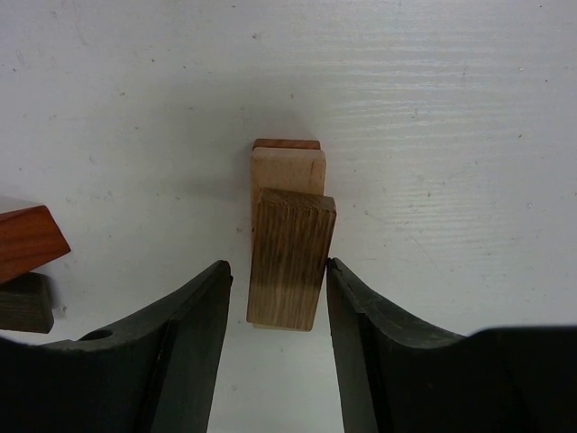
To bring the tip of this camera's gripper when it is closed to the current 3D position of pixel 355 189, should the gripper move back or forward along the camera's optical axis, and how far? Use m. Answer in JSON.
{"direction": "forward", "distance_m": 0.025}

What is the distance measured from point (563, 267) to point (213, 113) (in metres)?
0.198

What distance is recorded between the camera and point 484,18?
0.139 metres

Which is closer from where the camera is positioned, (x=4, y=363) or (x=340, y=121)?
(x=4, y=363)

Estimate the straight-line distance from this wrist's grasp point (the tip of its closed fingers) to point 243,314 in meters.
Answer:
0.077

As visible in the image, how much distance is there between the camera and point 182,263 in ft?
0.648

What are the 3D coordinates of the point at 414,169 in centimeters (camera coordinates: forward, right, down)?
(16.8, 5.9, -2.4)

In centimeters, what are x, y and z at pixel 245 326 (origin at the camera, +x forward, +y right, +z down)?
(21.7, -2.7, 6.5)

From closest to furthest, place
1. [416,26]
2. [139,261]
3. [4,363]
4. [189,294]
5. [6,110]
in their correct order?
[4,363] < [189,294] < [416,26] < [6,110] < [139,261]

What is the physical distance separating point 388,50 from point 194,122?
8.9cm

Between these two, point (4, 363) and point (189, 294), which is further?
point (189, 294)

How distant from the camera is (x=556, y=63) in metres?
0.145

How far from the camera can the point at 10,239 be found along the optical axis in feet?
0.580

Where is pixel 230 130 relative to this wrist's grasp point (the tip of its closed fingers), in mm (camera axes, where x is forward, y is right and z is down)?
(14, -22, -60)

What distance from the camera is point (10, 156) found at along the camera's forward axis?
172 mm

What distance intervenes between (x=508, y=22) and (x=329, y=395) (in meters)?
0.232

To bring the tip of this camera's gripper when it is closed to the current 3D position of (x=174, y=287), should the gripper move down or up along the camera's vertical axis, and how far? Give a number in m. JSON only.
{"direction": "down", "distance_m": 0.020}

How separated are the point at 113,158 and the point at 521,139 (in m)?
0.191

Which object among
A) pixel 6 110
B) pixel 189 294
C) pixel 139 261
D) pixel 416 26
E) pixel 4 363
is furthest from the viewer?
pixel 139 261

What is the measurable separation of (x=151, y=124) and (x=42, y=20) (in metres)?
0.057

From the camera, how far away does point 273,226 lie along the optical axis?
13.4cm

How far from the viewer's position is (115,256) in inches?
7.76

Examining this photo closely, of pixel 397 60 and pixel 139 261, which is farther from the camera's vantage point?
pixel 139 261

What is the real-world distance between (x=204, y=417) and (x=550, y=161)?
0.590ft

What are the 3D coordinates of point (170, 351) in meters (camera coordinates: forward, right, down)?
(0.078, -0.026, 0.029)

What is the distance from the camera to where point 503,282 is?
0.642 ft

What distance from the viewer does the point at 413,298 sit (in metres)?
0.202
